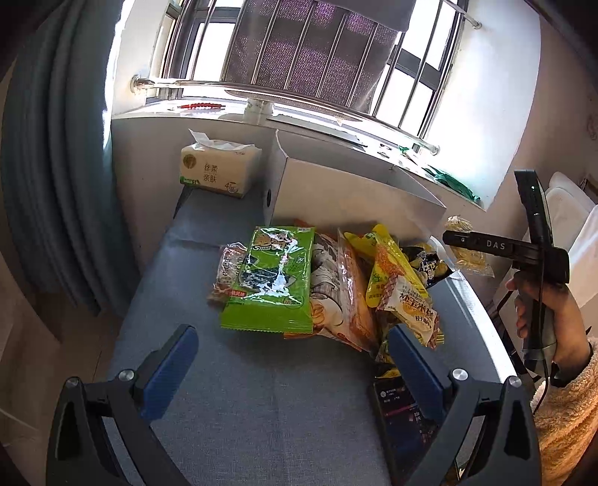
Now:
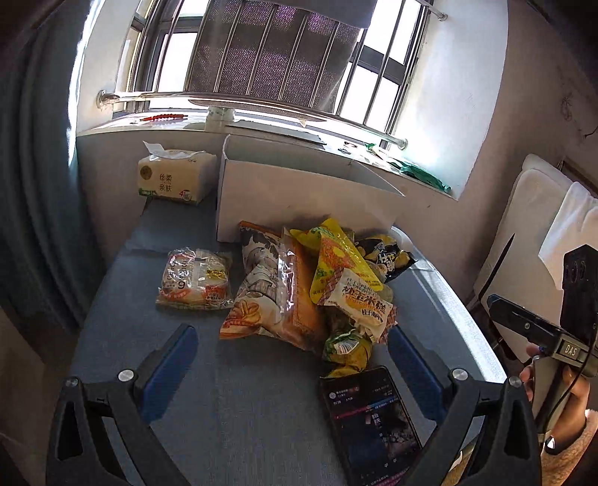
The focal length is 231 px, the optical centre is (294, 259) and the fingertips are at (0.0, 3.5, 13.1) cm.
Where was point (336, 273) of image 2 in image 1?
[391, 280]
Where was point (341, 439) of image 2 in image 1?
[388, 434]
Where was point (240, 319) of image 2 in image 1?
[306, 319]
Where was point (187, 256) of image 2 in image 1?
[242, 251]
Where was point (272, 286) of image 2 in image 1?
[335, 288]
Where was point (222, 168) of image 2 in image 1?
[279, 165]
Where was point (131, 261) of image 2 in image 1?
[177, 252]
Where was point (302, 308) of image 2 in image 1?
[361, 311]
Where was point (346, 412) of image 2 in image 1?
[394, 410]
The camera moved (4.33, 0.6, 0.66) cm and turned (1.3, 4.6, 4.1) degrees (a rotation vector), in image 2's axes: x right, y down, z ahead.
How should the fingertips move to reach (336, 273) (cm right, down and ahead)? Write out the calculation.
Match in image 1: (391, 280)
Lens distortion: too large to triangulate
Depth by eye: about 22.9 cm
Right of the camera = (x - centre x) * depth / focal length = (336 - 294) * 22.9 / 231 = 4.2 cm
Down from the camera = (y - centre y) * depth / focal length = (273 - 259) * 22.9 / 231 = 1.4 cm
Offset = (right, down, depth) - fingertips = (4.2, 1.4, 22.9) - (0.0, 3.5, 13.1) = (4.2, -2.1, 9.8) cm
Between the fingers? no
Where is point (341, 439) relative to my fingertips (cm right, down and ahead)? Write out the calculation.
Match in image 1: (388, 434)
Lens distortion: too large to triangulate
Depth by eye: about 13.9 cm
Right of the camera: about 3.7 cm
Down from the camera: about 14.3 cm
Offset = (right, down, depth) - fingertips = (3.7, 14.3, 13.9) - (0.0, 3.5, 13.1) = (3.7, 10.8, 0.8) cm
Between the fingers? no
